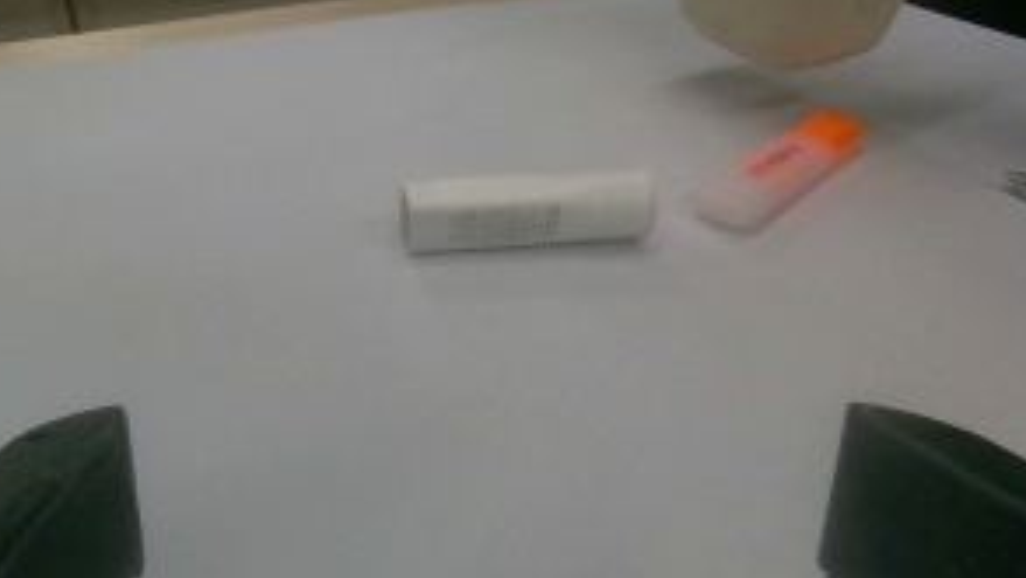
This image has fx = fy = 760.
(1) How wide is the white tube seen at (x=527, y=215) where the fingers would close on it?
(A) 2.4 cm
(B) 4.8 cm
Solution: (A) 2.4 cm
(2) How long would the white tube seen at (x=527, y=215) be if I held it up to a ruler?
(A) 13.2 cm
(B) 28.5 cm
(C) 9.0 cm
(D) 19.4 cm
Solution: (C) 9.0 cm
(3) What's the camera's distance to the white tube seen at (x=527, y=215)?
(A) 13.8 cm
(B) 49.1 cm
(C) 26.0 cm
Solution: (C) 26.0 cm
